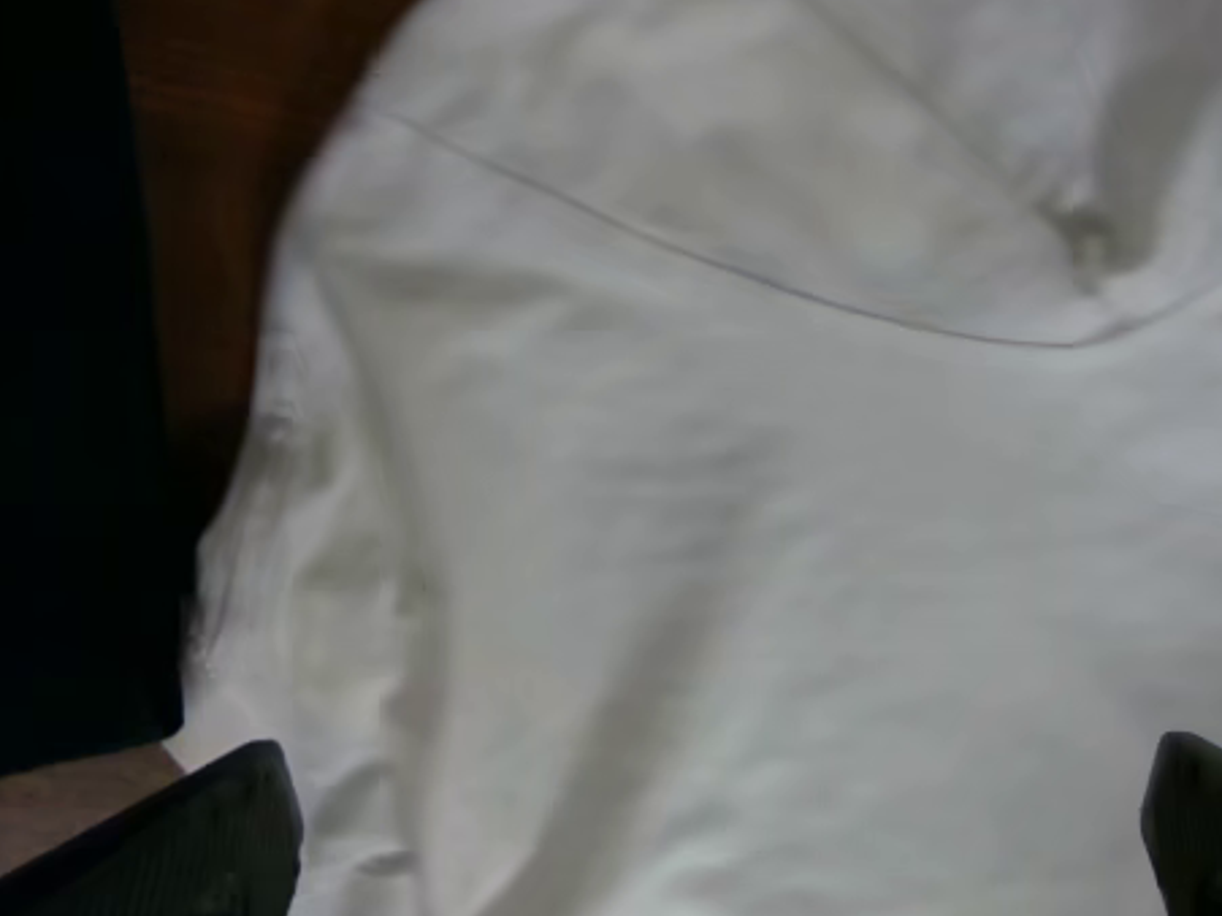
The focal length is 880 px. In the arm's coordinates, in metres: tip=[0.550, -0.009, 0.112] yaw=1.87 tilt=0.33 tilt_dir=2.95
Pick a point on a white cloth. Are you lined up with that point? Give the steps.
White cloth: at (868, 448)
Going straight down, the gripper lands at: (645, 533)
Error right in the picture ≈ 0.054 m
Error up in the picture ≈ 0.020 m
Picture right, in the arm's axes = (cos(yaw), sin(yaw)) = (cos(1.87), sin(1.87)) = (-0.295, 0.956)
Picture up, in the arm's axes = (-sin(yaw), cos(yaw)) = (-0.956, -0.295)
Move = error right × picture right + error up × picture up = 0.054 × (-0.295, 0.956) + 0.020 × (-0.956, -0.295) = (-0.035, 0.046) m
Goal = tip + move = (0.550, -0.009) + (-0.035, 0.046) = (0.515, 0.037) m
Length of the move = √((-0.035)² + 0.046²) = 0.058 m
Lined up (within 0.02 m)? 0.058 ≥ 0.02, so no
